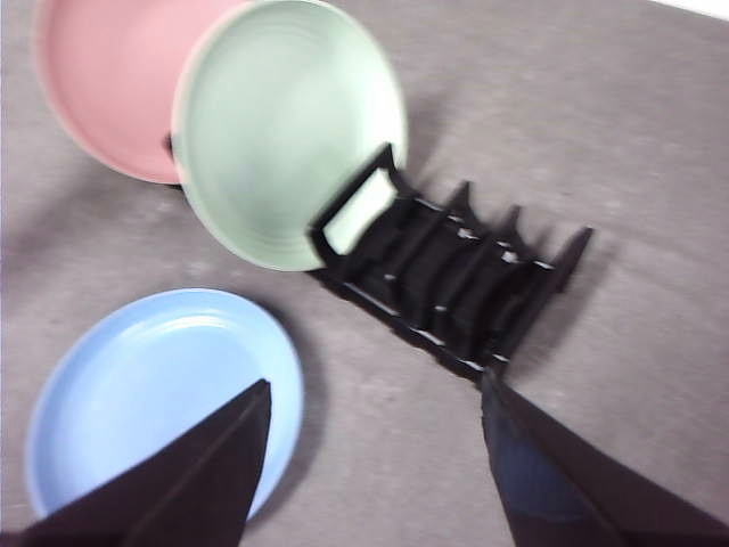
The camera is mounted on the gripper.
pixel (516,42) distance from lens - 56.6 cm
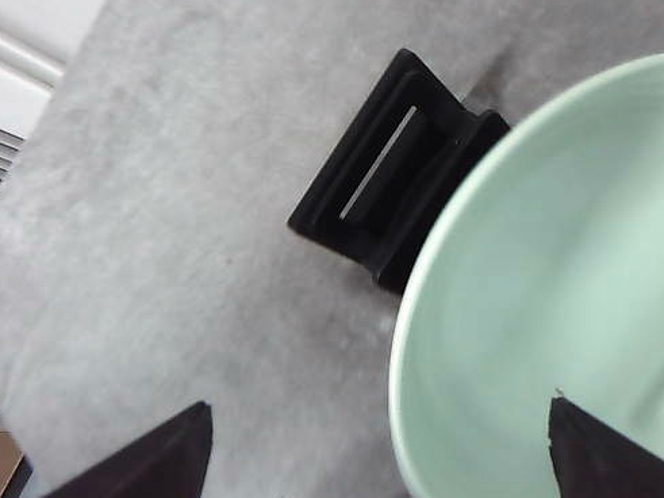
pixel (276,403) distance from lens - 42.0 cm
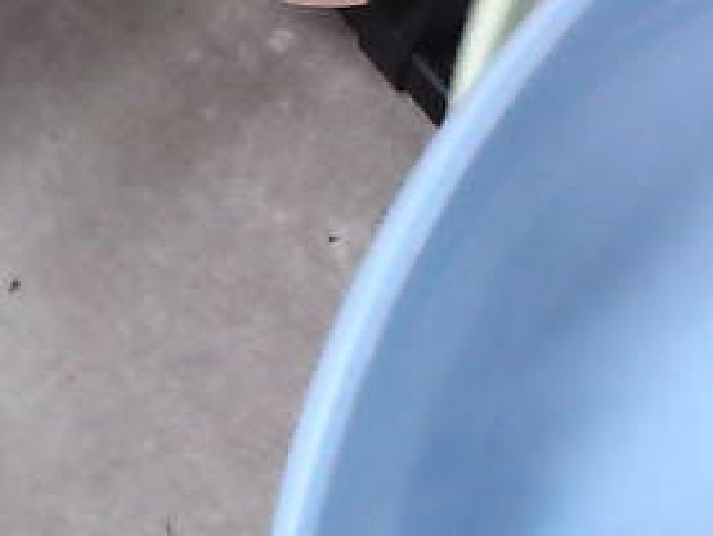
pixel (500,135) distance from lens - 12.3 cm
